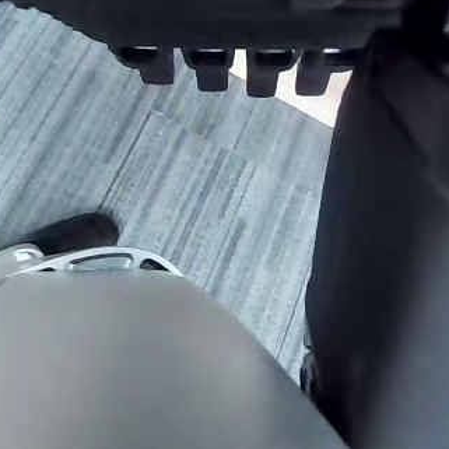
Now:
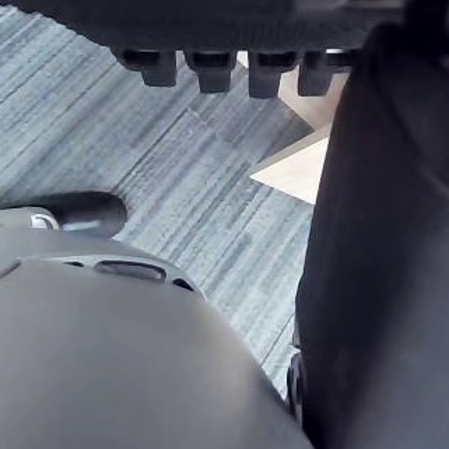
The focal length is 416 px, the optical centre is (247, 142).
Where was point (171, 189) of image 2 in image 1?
[155, 194]
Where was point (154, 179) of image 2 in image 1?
[136, 189]
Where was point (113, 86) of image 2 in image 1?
[71, 106]
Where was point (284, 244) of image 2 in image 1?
[279, 219]
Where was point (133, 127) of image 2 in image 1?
[103, 143]
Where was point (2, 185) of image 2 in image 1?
out of view
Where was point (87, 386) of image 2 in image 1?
out of view
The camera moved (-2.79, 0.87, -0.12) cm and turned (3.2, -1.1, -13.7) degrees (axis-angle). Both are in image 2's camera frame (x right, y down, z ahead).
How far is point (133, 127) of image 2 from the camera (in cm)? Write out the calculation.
Match in image 1: (103, 143)
Lens distortion: small
Corrected for the turn = (103, 143) rotated by (-3.2, 1.1, 13.7) degrees = (113, 133)
Parallax in x = 113 - 133 = -20 px
Pixels from centre = 113 - 247 = -134 px
Depth = (focal length * move right - pixels from centre * move ahead) / parallax = (416 * (-2.79) - (-134) * (-0.12)) / (-20) = (-1160.64 - 16.08) / (-20) = -1176.72 / (-20) = 58.8 cm
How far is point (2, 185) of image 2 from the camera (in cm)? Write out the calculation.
Match in image 1: out of view, so can't triangulate
Depth ~ 52.3 cm
